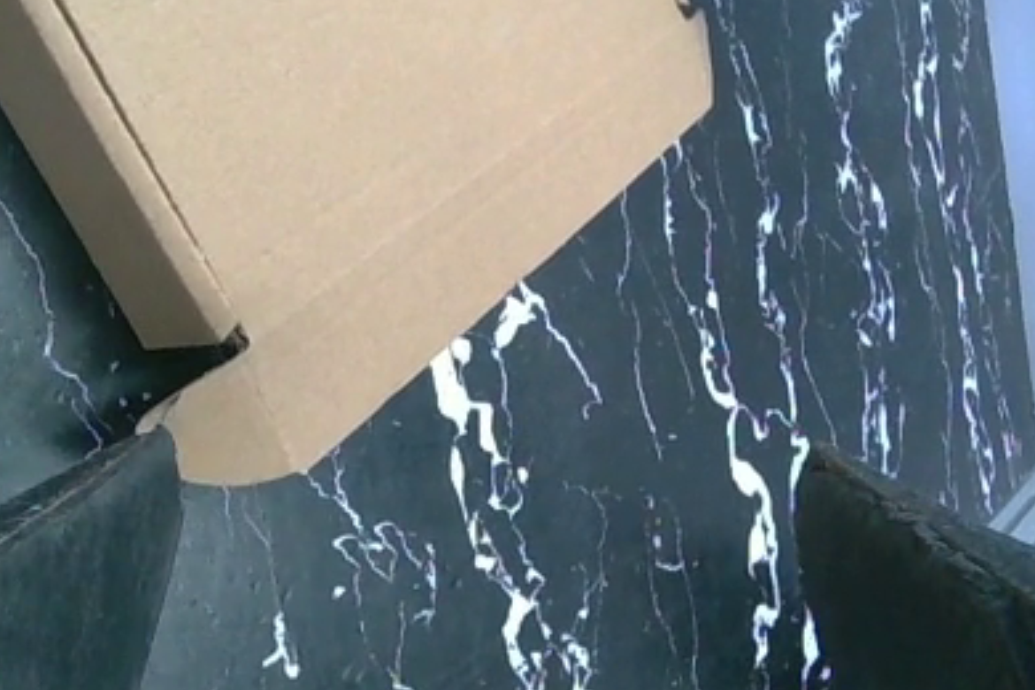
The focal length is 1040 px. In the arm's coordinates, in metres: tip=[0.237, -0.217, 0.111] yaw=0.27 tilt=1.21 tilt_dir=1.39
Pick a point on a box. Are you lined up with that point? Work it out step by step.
Box: at (327, 25)
Spot straight below the gripper: (199, 467)
Gap right in the image: about 0.020 m
Gap up in the image: about 0.091 m
Image right, in the arm's axes = (cos(yaw), sin(yaw)) = (cos(0.27), sin(0.27)) = (0.964, 0.267)
Image up, in the arm's axes = (-sin(yaw), cos(yaw)) = (-0.267, 0.964)
Move = gap right * image right + gap up * image up = 0.020 * (0.964, 0.267) + 0.091 * (-0.267, 0.964) = (-0.005, 0.093) m
New position = tip + move = (0.237, -0.217) + (-0.005, 0.093) = (0.232, -0.124) m
Length of the move = sqrt((-0.005)^2 + 0.093^2) = 0.093 m
Lined up (within 0.02 m)? 0.093 >= 0.02, so no
